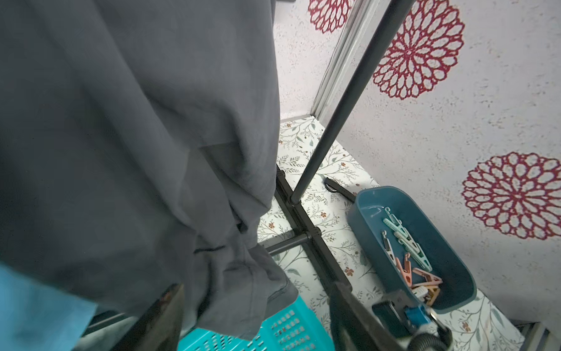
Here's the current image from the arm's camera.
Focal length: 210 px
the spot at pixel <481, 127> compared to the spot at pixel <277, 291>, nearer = the spot at pixel <277, 291>
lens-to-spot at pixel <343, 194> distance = 566 millimeters
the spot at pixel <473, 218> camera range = 553 millimeters
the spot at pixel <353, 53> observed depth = 665 millimeters
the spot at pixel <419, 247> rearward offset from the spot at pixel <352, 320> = 449 millimeters
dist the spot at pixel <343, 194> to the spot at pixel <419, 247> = 199 millimeters
